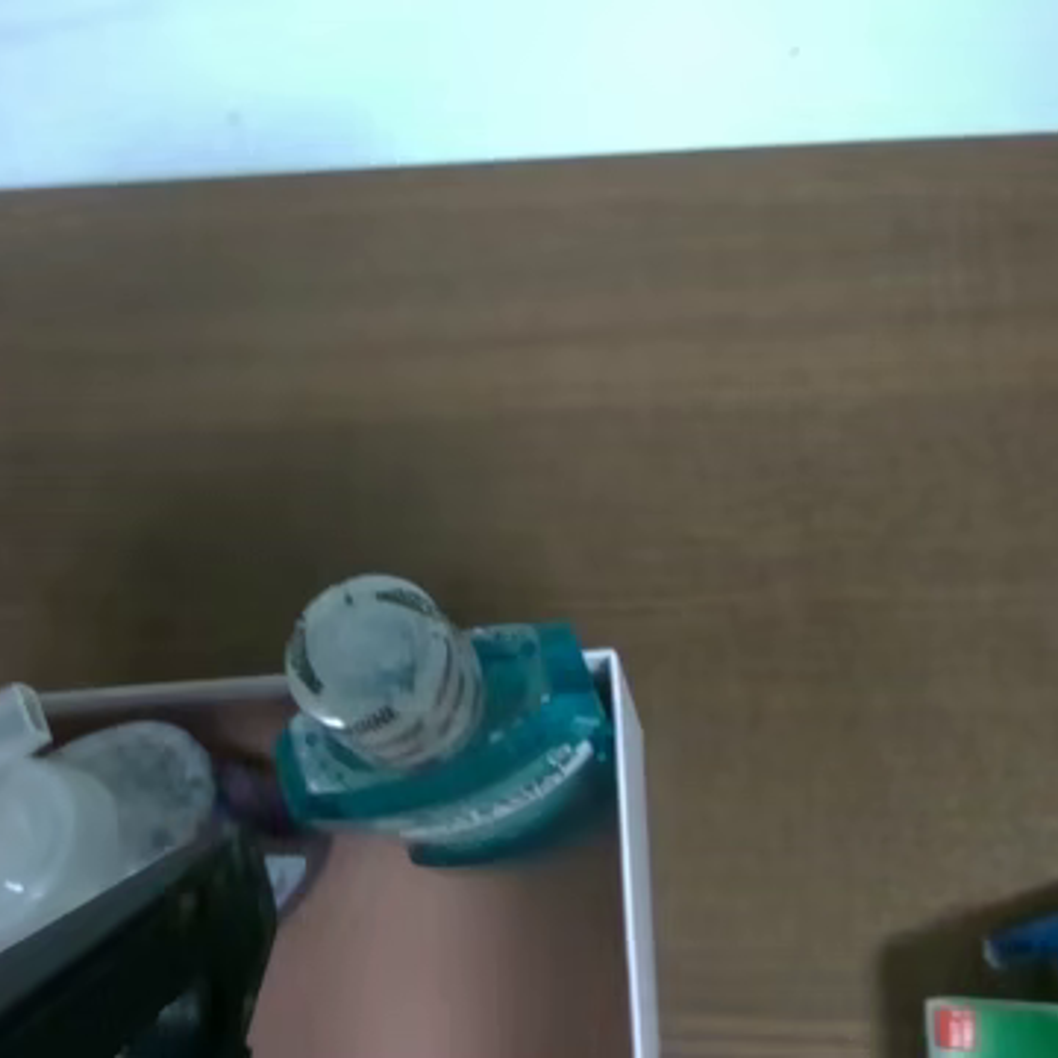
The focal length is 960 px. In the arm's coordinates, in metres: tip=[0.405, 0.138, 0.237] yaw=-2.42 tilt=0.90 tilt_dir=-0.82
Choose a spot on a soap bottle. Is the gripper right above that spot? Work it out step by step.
Soap bottle: at (442, 747)
Going straight down, the gripper lands at: (707, 966)
Offset right in the image ≈ -0.052 m
Offset up in the image ≈ 0.036 m
Image right, in the arm's axes = (cos(yaw), sin(yaw)) = (cos(-2.42), sin(-2.42)) = (-0.751, -0.661)
Image up, in the arm's axes = (-sin(yaw), cos(yaw)) = (0.661, -0.751)
Move = offset right × image right + offset up × image up = -0.052 × (-0.751, -0.661) + 0.036 × (0.661, -0.751) = (0.063, 0.007) m
New position = tip + move = (0.405, 0.138) + (0.063, 0.007) = (0.468, 0.145) m
Length of the move = √(0.063² + 0.007²) = 0.063 m
Lined up (within 0.02 m)? 0.063 ≥ 0.02, so no
